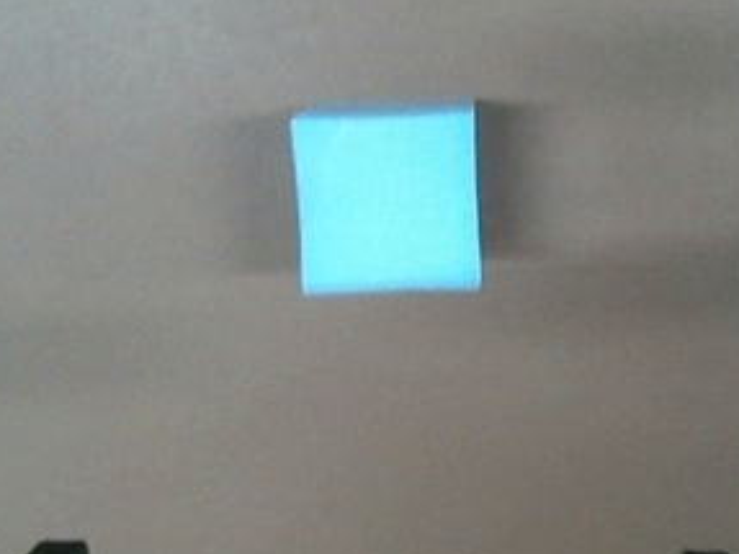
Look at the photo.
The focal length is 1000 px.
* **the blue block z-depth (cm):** 32.4
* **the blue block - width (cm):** 5.8
